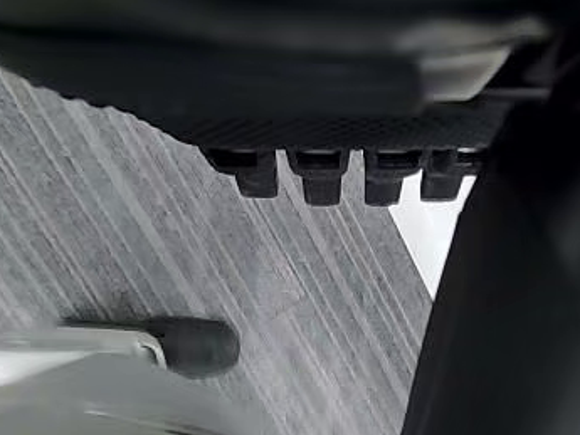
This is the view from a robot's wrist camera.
Prompt: If you stretched a string from pixel [389, 118] straight to pixel [290, 254], how long would it be? In mm, please. No need to be exact. Return JSON.
Response: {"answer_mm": 560}

Prompt: Camera distance of pixel [473, 145]? In mm, please. No need to be exact. Return JSON.
Response: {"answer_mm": 72}

Prompt: Quick one: depth of pixel [290, 254]? In mm, please. No need to be exact. Return JSON.
Response: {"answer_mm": 622}

Prompt: Check which of pixel [389, 118] and pixel [268, 215] is farther from the camera. Return JSON.
Response: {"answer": "pixel [268, 215]"}

Prompt: So how far away from us is pixel [126, 133] in this picture? In mm, please. No need to be exact. Return JSON.
Response: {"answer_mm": 587}

Prompt: What is the distance between the camera and pixel [328, 284]? In mm, please. No need to be exact. Return JSON.
Response: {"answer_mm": 632}

